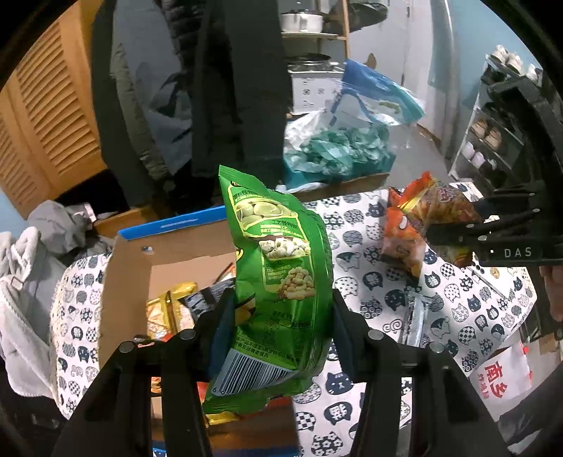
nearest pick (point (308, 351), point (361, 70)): Point (308, 351).
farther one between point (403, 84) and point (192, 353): Point (403, 84).
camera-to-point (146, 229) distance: 28.3 centimeters.
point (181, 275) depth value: 35.1 centimeters.
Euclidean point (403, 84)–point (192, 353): 209.6 centimeters.
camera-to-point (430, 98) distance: 112.1 centimeters.
